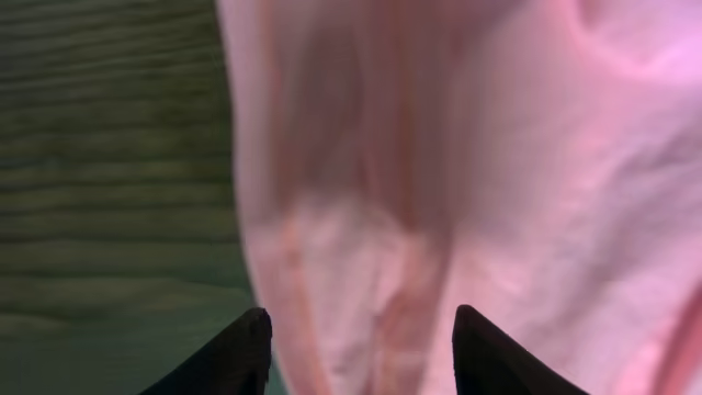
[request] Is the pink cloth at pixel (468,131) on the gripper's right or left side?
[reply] right
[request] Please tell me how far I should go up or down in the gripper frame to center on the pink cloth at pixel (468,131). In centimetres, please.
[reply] 3.8 cm up
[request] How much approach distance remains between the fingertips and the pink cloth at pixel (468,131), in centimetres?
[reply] approximately 5.4 cm
